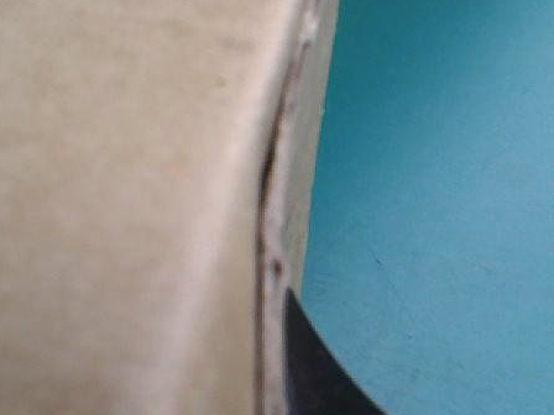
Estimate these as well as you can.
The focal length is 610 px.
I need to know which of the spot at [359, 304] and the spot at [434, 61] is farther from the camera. spot at [434, 61]
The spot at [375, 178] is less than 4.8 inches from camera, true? no
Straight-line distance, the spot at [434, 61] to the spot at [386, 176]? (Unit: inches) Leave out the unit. 2.9
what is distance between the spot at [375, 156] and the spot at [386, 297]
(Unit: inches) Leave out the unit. 2.6
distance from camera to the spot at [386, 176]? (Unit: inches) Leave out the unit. 10.9
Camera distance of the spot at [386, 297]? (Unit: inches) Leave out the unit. 9.8
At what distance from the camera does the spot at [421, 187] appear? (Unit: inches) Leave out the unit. 10.8
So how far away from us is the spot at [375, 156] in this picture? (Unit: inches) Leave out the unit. 11.1
